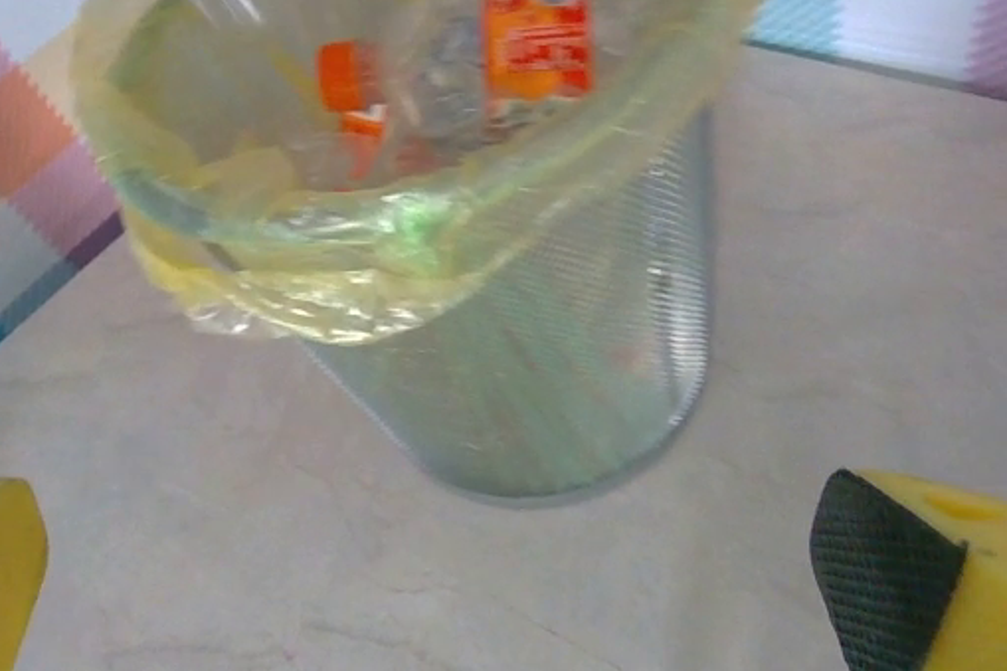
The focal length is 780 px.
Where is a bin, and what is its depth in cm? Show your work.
Location: (507, 303)
Opposite edges: (180, 302), (728, 68)
Span in the image = sqrt((728 - 180)**2 + (302 - 68)**2) = 596 px
Real span ~ 19.9 cm
Distance = focal length * real span / span in the image = 780 * 19.9 / 596 = 26.0 cm
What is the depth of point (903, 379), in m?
0.419
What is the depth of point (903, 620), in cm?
7.8
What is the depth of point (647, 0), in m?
0.329
